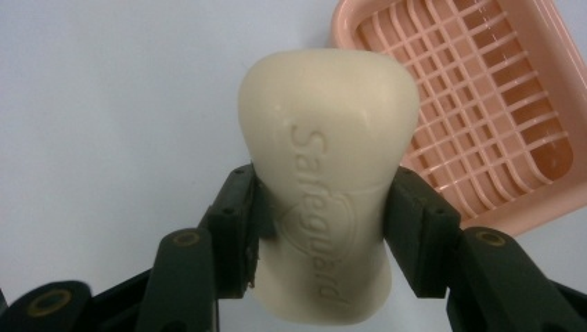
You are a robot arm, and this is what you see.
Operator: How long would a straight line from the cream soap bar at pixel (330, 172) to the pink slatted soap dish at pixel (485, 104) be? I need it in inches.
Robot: 4.2 in
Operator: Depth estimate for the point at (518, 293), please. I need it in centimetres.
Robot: 5.2 cm
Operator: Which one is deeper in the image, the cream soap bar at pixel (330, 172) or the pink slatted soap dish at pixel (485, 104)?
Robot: the pink slatted soap dish
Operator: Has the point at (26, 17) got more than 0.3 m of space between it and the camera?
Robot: no
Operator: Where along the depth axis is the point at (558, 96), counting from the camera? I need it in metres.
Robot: 0.121 m
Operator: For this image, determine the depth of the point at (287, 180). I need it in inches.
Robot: 3.2 in
